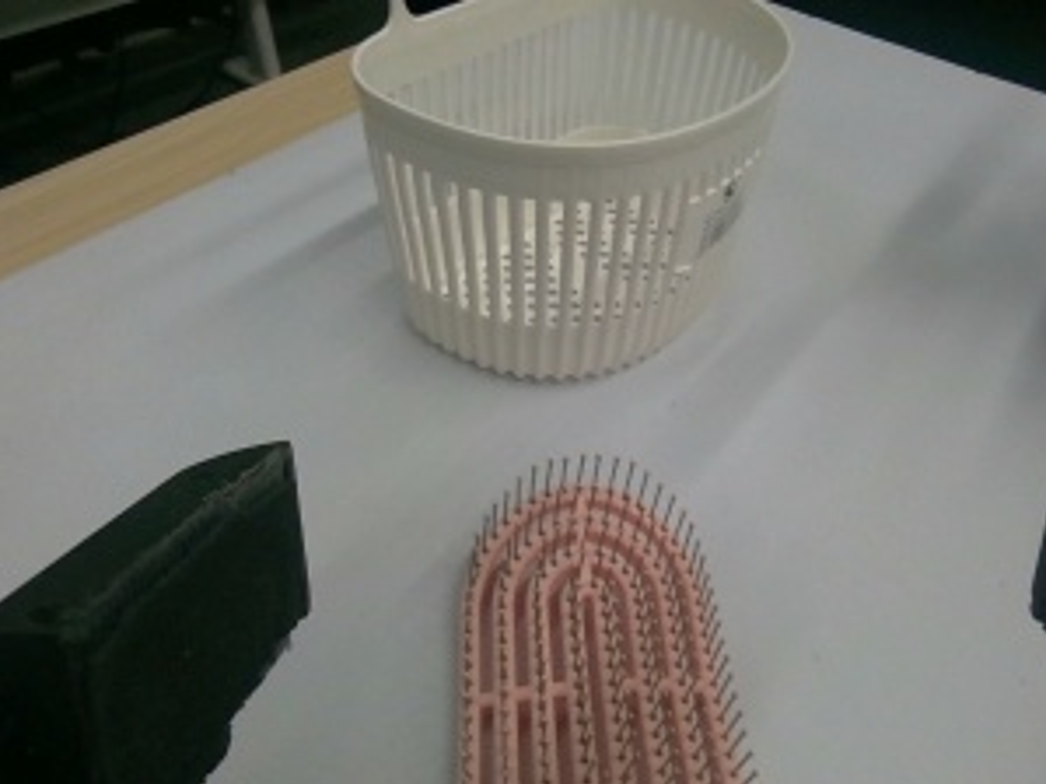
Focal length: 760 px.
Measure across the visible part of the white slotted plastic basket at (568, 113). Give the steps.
Actual size ≈ 12.3 cm
Edges: (379, 189), (746, 189)
Size in the image = 746 - 379 = 367 px
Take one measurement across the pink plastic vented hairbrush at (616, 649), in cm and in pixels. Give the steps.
Actual size ≈ 7.4 cm
Edges: (463, 649), (722, 649)
Size in the image = 722 - 463 = 259 px
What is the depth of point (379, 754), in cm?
19.6
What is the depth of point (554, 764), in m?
0.184
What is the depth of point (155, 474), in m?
0.248
